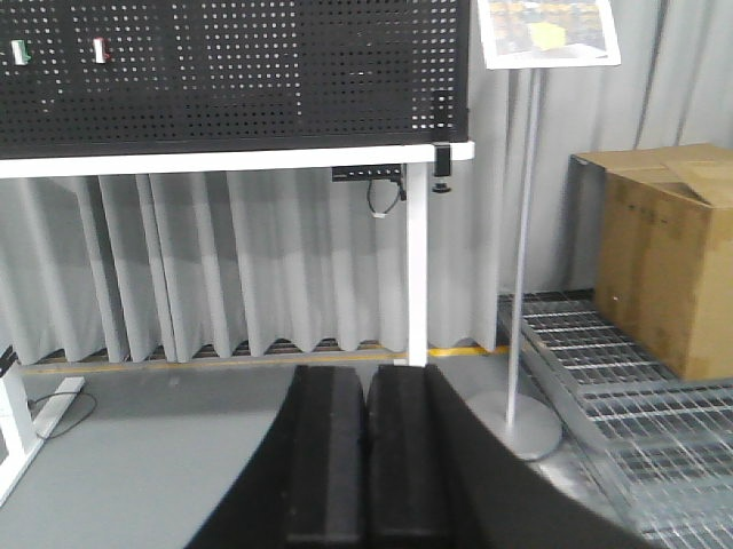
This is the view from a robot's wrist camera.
Input: How far into the scene is the point at (691,326), counting from the camera?
1) 2.40 m 2) 4.24 m 3) 0.77 m 4) 1.36 m
Output: 4
Input: Camera-to-point at (187,146) range?
1) 0.10 m 2) 1.01 m 3) 0.21 m 4) 0.46 m
Output: 2
Input: Give me the depth of the point at (568,117).
1) 1.15 m 2) 1.83 m
Output: 2
